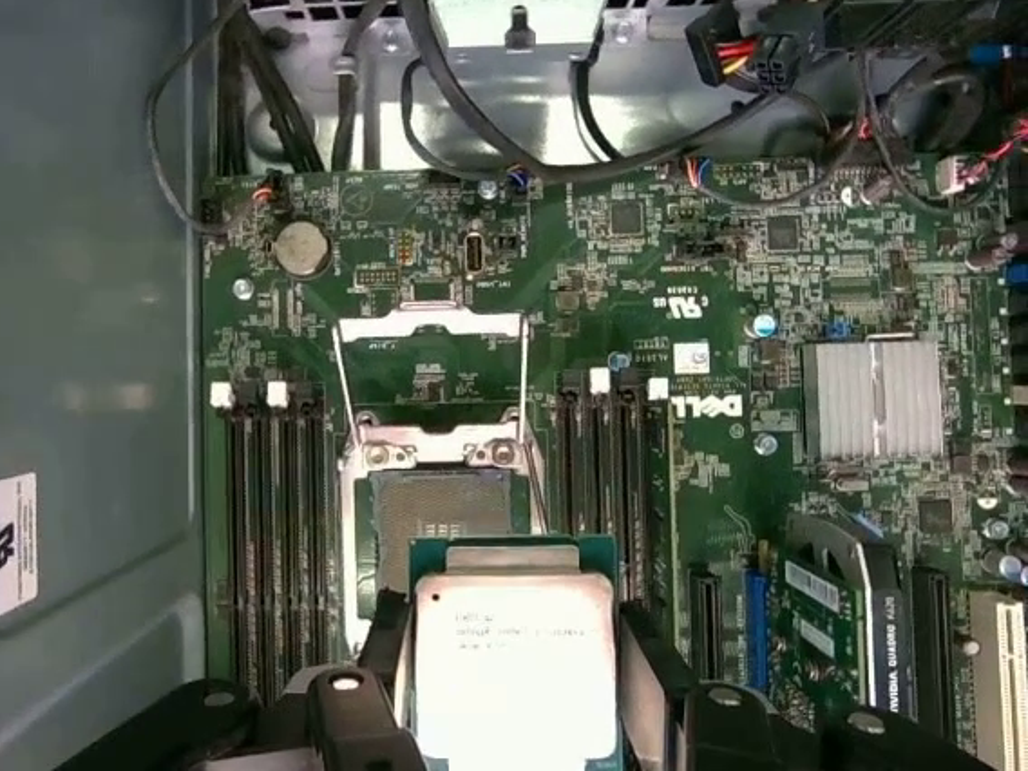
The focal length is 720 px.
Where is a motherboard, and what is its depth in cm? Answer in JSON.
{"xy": [761, 395], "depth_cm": 27.0}
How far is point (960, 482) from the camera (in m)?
0.267
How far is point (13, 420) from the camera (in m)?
0.165
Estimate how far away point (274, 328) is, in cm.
27.7
